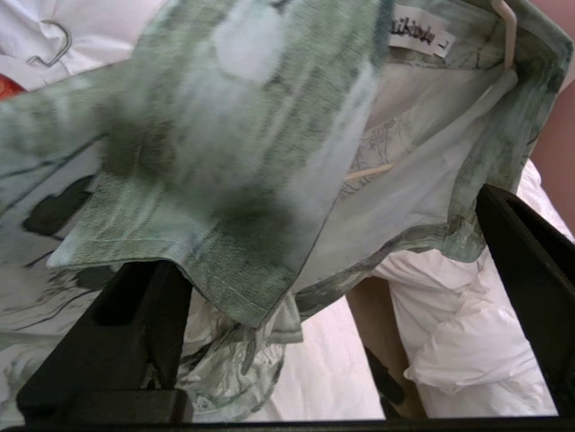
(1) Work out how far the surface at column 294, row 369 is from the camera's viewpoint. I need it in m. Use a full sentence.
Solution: Measured from the camera, the surface at column 294, row 369 is 0.694 m away.
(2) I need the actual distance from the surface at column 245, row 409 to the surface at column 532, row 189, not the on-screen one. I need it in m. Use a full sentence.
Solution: In the real scene, the surface at column 245, row 409 and the surface at column 532, row 189 are separated by 1.366 m, point to point.
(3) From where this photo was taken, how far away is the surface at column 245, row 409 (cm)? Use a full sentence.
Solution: The estimated depth of the surface at column 245, row 409 from the camera is 60.6 cm.
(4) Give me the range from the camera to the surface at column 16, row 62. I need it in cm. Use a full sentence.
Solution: In camera coordinates, the surface at column 16, row 62 has a depth of 70.8 cm.
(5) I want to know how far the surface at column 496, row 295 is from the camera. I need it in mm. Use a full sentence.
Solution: The surface at column 496, row 295 is at a depth of 1026 mm.
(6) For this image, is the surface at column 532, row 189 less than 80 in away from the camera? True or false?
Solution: True.
